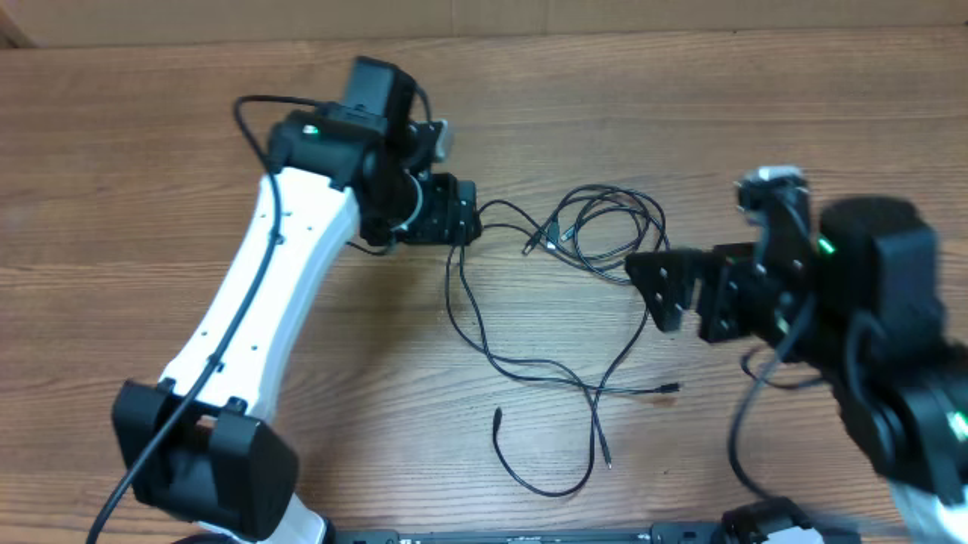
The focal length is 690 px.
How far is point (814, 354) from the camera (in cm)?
47.2
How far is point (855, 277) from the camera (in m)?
0.424
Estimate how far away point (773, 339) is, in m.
0.504
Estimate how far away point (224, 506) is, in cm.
43.8
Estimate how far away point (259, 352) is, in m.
0.437
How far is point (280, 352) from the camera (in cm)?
46.6
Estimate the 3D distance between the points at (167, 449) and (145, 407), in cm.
6.2
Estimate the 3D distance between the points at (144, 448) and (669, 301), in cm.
37.4
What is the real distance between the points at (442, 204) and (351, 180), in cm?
17.3
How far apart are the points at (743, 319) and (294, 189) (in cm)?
34.5
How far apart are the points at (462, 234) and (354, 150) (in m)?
0.191
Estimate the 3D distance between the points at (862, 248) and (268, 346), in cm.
37.1
